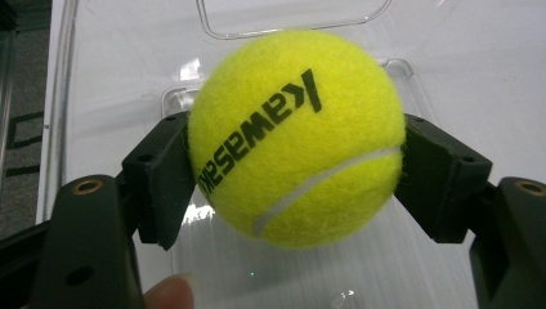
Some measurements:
Q: how far away is the tennis ball at pixel [296, 137] from the camera in this shot
A: 72mm
Q: The spot at [365, 116] or the spot at [356, 247], which one's closer?
A: The spot at [365, 116]
Q: How far away from the viewer does the spot at [14, 16] sit?
A: 936mm
Q: Report the depth value at the spot at [487, 124].
A: 157mm
Q: What's farther from the viewpoint: the spot at [169, 75] or the spot at [338, 254]?
A: The spot at [169, 75]
Q: What distance separates the spot at [461, 90] from the camera?
A: 164mm
Q: how far apart the spot at [365, 116] and the tennis ball at pixel [296, 137]
A: 19mm
